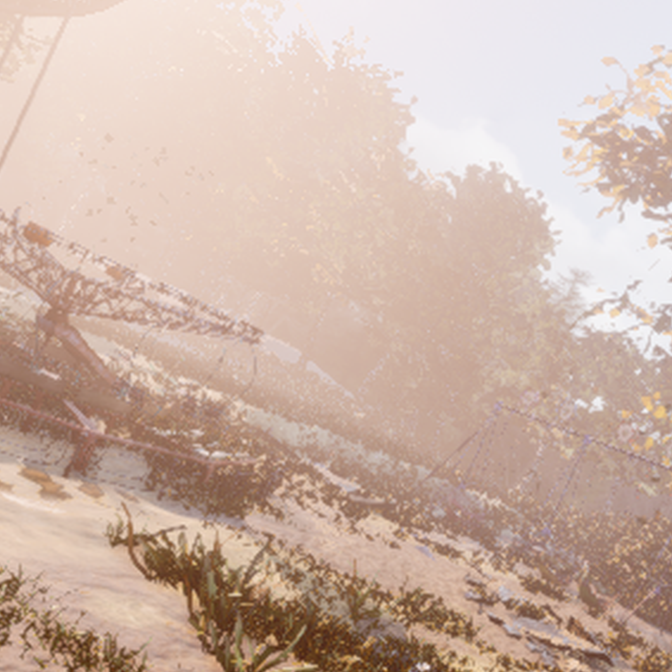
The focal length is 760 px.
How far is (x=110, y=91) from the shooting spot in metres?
78.2

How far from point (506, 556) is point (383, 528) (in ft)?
26.3

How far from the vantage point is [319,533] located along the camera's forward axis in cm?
1871

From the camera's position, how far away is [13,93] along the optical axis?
82054mm

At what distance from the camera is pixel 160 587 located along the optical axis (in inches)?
439

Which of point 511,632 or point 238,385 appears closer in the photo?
point 511,632

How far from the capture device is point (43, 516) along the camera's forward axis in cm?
1264

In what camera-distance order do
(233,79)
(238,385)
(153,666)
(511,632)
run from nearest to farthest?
(153,666) < (511,632) < (238,385) < (233,79)

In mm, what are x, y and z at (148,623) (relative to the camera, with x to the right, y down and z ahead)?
(-2296, 3684, 9739)

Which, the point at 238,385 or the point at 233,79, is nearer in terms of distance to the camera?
the point at 238,385

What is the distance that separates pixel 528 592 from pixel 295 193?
61759mm

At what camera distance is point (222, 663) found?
29.9 feet

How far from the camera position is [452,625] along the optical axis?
15137 mm

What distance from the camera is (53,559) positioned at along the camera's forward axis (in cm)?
1079

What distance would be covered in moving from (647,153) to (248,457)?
94.1 ft

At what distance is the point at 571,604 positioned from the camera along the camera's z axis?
83.6 feet

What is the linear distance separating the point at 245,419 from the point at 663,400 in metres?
43.0

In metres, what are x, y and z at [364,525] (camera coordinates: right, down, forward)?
(0.96, 5.73, 22.18)

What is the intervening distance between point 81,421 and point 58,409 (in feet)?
13.8

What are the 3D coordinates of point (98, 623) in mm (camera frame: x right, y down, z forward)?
(-2734, 3458, 9224)

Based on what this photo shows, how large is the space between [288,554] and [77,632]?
783 cm

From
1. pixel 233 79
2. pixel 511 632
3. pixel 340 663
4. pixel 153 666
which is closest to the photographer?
pixel 153 666
